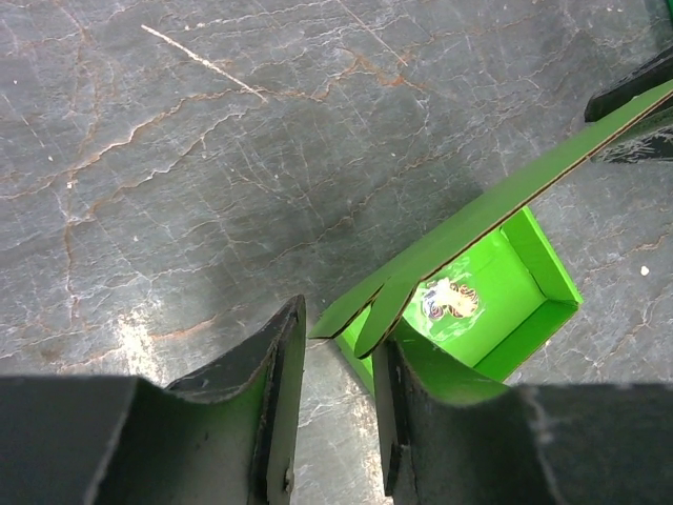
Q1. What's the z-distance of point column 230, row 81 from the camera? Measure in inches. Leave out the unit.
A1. 8.4

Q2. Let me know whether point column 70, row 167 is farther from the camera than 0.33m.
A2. no

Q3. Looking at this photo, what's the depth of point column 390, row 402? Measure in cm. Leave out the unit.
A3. 8.4

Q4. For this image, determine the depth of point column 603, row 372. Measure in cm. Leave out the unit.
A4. 26.3

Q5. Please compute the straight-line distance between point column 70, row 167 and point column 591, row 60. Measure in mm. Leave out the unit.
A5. 333

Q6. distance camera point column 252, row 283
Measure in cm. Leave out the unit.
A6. 20.5

